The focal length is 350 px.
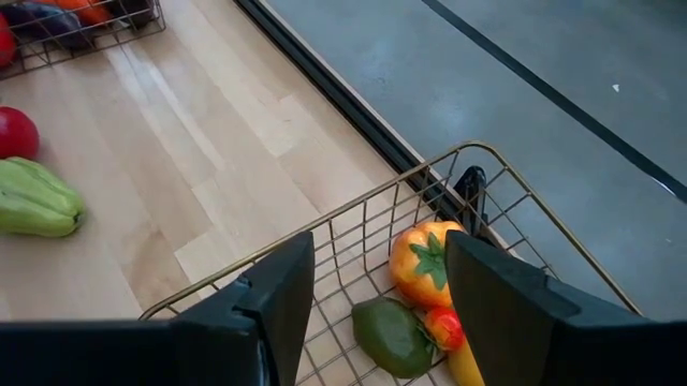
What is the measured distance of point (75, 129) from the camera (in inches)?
16.01

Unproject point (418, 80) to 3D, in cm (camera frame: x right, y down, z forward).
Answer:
(31.6, -49.5, 152.2)

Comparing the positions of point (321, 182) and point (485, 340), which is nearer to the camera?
point (485, 340)

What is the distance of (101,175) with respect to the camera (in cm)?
38.3

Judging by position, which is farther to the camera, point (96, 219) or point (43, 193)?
point (96, 219)

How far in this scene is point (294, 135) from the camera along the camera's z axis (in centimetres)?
41.5

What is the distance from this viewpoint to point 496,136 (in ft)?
4.626

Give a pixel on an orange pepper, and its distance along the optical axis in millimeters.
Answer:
(428, 263), 296 millimeters

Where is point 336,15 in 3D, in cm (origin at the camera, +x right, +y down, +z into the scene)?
(-4.4, -86.4, 168.0)

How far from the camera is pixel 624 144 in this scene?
1419 mm

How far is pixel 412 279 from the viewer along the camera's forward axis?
0.297 meters

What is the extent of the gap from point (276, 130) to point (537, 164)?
125.9 cm

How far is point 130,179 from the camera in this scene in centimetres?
38.2

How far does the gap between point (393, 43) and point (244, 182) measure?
1.444 metres

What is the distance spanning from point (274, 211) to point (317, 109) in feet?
0.467

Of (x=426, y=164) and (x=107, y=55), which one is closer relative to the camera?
(x=426, y=164)

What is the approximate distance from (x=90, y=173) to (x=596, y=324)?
462mm

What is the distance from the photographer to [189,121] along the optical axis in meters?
0.418
